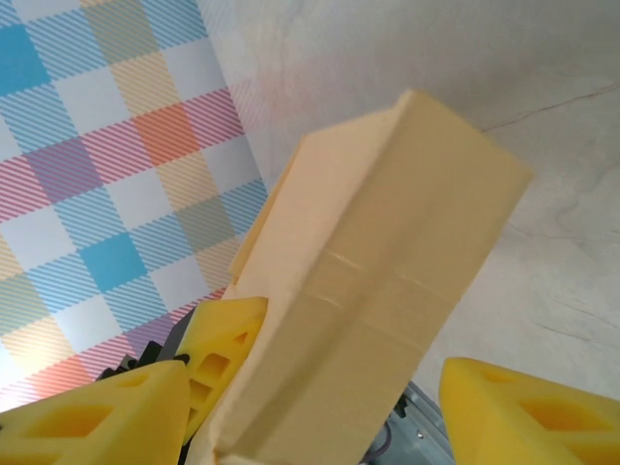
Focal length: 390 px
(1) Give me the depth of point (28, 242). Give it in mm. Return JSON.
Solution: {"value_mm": 634}
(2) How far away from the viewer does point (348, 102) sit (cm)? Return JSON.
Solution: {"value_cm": 27.7}
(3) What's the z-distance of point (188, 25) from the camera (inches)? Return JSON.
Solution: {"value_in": 25.7}
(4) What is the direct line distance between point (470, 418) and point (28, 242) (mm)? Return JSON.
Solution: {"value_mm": 746}
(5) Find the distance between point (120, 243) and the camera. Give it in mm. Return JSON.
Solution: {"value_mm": 684}
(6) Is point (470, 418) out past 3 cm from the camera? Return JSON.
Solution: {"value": true}
